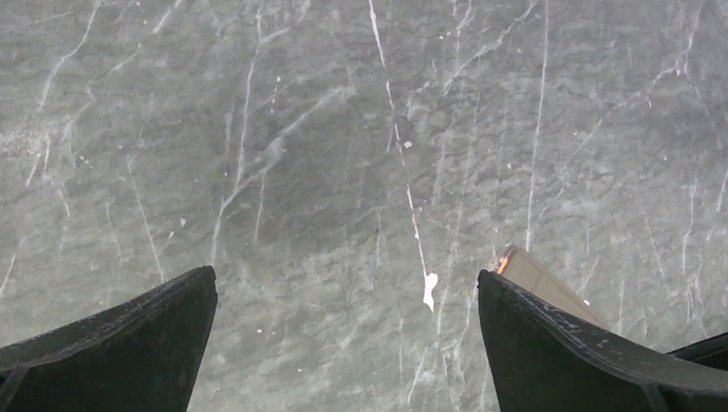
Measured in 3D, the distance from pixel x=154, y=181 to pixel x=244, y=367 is 0.157 metres.
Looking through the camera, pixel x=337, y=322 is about 0.371 metres away.
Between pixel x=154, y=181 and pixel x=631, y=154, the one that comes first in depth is pixel x=154, y=181.
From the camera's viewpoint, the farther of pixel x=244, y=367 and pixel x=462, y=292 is pixel x=462, y=292.
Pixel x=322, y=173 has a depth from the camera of 0.391 metres.
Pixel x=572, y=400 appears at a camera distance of 0.081 metres.
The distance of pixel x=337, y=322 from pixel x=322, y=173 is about 0.125 metres.
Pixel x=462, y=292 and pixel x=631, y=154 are 0.274 metres apart.
